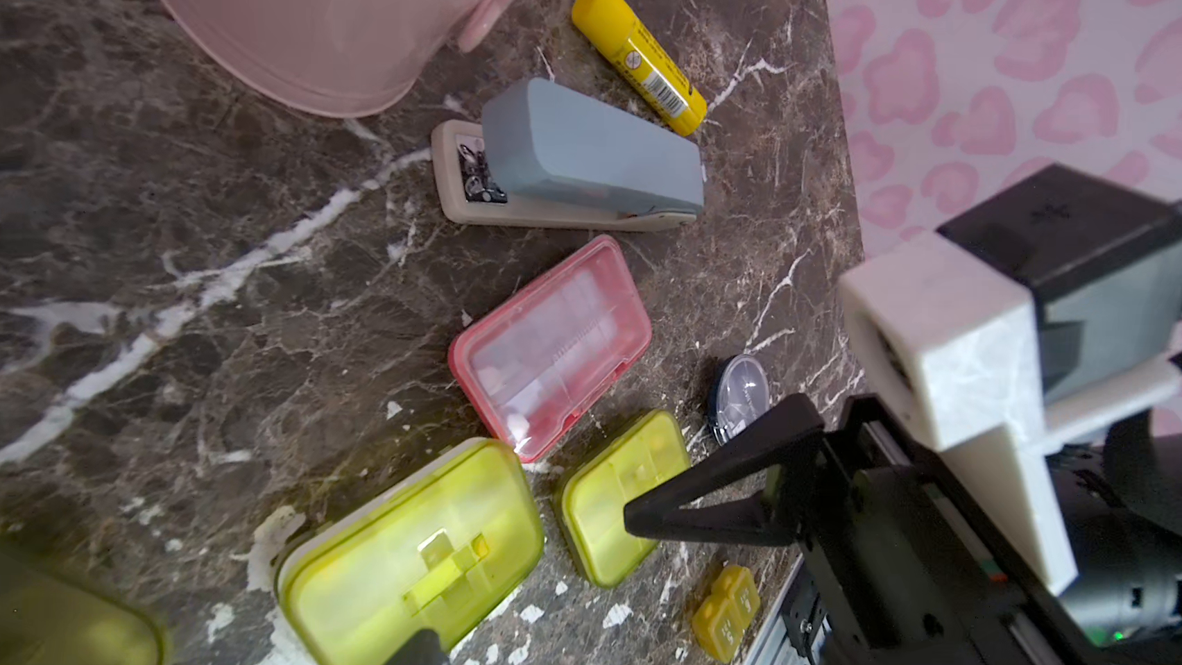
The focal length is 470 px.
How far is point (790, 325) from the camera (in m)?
0.454
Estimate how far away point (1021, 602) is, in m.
0.115
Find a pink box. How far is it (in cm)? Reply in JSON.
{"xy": [550, 346], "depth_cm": 23.0}
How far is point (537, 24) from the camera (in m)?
0.244
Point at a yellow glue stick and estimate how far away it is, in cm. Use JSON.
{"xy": [638, 55], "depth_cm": 26.6}
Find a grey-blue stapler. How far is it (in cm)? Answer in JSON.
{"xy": [589, 163], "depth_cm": 19.1}
